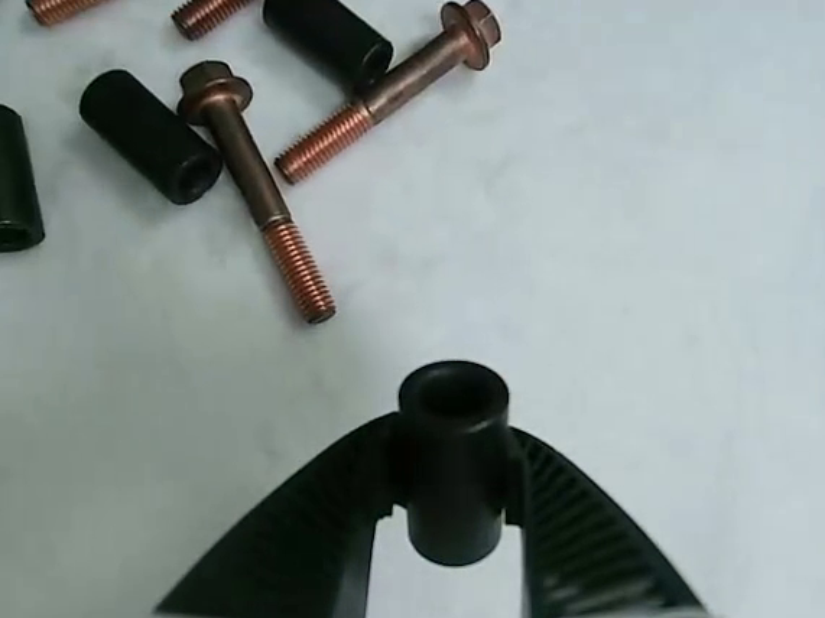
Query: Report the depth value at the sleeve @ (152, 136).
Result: About 164 millimetres.
